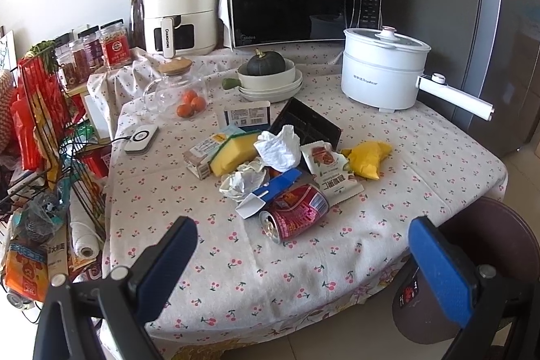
From the camera, how far is the squash seen at x=266, y=64?
=> 59.6 cm
gripper aperture needed for the yellow sponge seen at x=236, y=150?
=> 4.1 cm
